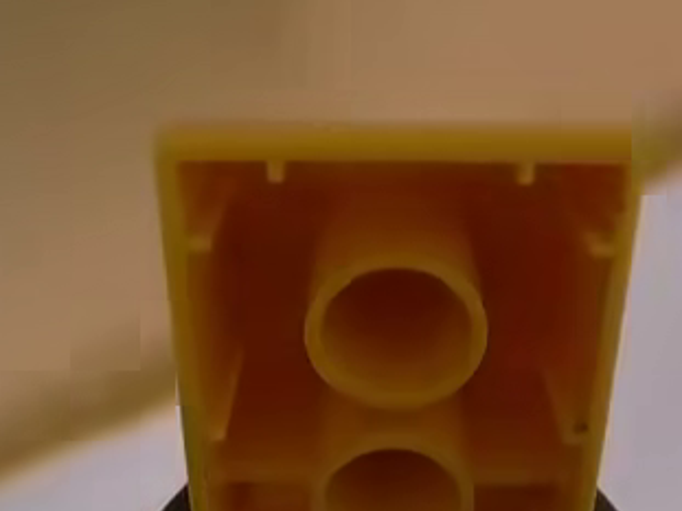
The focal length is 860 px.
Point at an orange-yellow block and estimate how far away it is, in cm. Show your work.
Position in the image: (398, 299)
Edge pixels: (185, 424), (604, 424)
Span in pixels = 604 - 185 = 419 px
True span ≈ 3.5 cm
Depth = focal length × true span / span in pixels = 860 × 3.5 / 419 = 7.2 cm
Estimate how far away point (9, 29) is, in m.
0.132
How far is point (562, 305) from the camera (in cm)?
7.5
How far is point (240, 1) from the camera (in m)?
0.141
